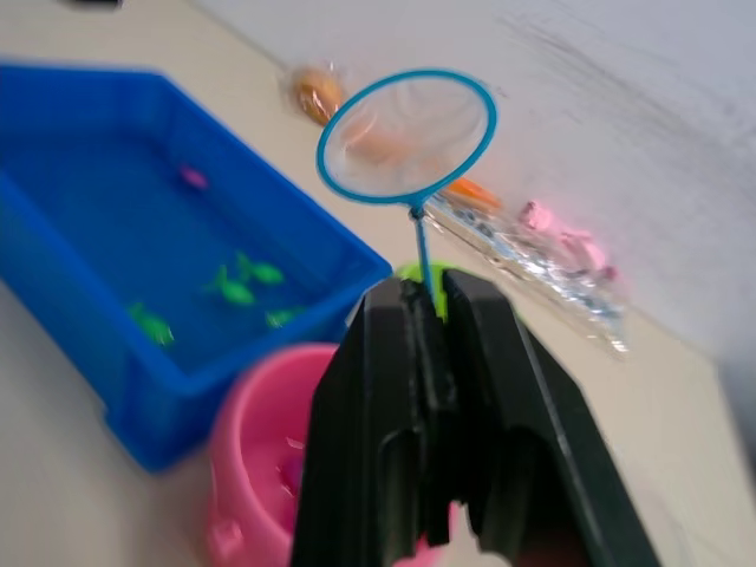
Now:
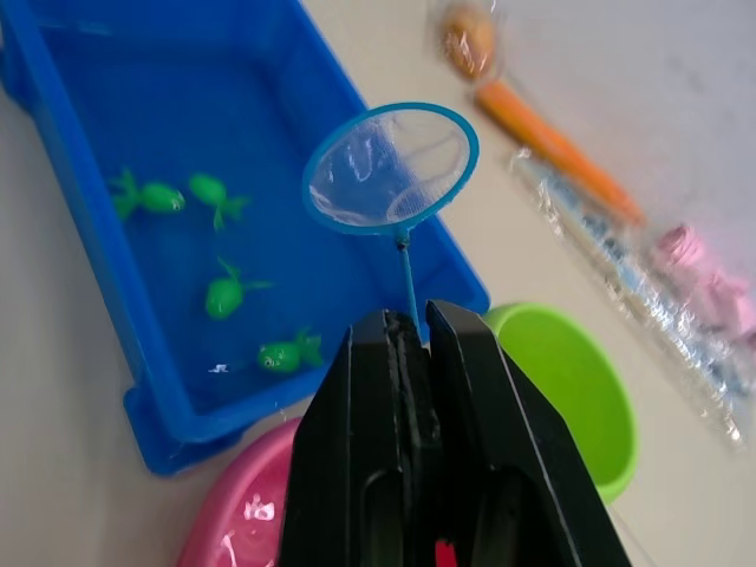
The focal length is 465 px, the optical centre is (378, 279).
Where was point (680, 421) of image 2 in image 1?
[574, 343]
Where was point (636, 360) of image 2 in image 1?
[525, 307]
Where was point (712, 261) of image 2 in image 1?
[560, 222]
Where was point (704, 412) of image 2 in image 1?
[589, 334]
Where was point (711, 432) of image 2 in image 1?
[599, 348]
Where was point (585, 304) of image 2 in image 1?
hidden
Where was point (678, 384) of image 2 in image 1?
[564, 318]
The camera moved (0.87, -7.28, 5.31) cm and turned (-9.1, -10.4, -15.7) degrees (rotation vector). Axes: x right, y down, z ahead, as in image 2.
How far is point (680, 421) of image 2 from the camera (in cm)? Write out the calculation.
In image 1: (574, 343)
Lens distortion: small
With the camera's turn undone = (574, 343) rotated by (9.1, 10.4, 15.7) degrees = (659, 339)
Parallax in y = 339 - 421 = -82 px
Pixels from centre = 339 - 279 = 60 px
Depth = (focal length * move down - pixels from centre * move ahead) / parallax = (465 * (-7.28) - 60 * 5.31) / (-82) = (-3385.2 - 318.6) / (-82) = -3703.8 / (-82) = 45.2 cm
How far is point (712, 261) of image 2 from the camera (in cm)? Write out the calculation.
In image 1: (560, 222)
Lens distortion: small
With the camera's turn undone = (560, 222) rotated by (9.1, 10.4, 15.7) degrees = (692, 207)
Parallax in y = 207 - 261 = -54 px
Pixels from centre = 207 - 279 = -72 px
Depth = (focal length * move down - pixels from centre * move ahead) / parallax = (465 * (-7.28) - (-72) * 5.31) / (-54) = (-3385.2 - (-382.32)) / (-54) = -3002.88 / (-54) = 55.6 cm
